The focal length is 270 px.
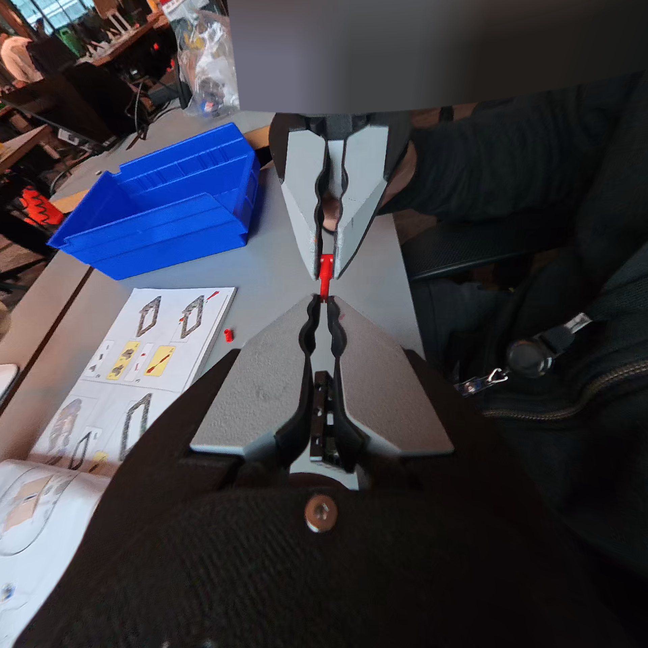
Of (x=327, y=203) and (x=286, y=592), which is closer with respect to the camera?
(x=286, y=592)

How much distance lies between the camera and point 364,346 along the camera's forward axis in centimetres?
9.7

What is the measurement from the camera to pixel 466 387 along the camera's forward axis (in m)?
0.241

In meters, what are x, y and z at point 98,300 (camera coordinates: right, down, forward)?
(-0.395, -0.042, 0.475)

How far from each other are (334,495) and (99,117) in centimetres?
107.6

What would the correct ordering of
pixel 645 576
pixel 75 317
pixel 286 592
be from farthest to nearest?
pixel 75 317, pixel 645 576, pixel 286 592

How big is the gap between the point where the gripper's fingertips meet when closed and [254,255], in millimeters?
296

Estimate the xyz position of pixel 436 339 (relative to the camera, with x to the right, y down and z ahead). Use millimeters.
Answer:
(151, 21, 366)

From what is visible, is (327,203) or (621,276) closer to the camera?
(621,276)

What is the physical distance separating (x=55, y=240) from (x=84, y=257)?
38mm

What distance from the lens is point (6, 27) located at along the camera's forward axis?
11.841 ft

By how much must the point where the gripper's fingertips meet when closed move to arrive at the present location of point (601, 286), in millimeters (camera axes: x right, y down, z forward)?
(196, -12, 40)

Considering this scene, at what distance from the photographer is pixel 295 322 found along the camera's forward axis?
0.109 m

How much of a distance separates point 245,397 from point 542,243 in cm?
39.9

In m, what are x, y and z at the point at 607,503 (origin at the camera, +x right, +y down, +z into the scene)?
(0.162, 0.102, 0.155)

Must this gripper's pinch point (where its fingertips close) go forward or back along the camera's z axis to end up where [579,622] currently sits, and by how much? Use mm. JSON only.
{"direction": "back", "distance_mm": 112}

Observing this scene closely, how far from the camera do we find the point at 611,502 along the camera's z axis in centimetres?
15.3

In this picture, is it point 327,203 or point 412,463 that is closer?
point 412,463

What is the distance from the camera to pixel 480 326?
360 mm

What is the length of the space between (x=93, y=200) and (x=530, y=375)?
681 millimetres

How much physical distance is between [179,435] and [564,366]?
24.6cm

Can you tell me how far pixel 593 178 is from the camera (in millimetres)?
279

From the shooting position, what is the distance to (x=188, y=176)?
1.714 ft

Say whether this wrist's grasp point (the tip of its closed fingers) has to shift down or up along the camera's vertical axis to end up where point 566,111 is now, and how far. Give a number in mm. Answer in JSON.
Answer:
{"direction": "up", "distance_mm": 184}

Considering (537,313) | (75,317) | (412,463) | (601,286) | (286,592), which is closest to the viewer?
(286,592)

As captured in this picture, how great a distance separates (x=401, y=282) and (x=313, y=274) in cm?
18.2

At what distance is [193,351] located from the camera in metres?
0.339
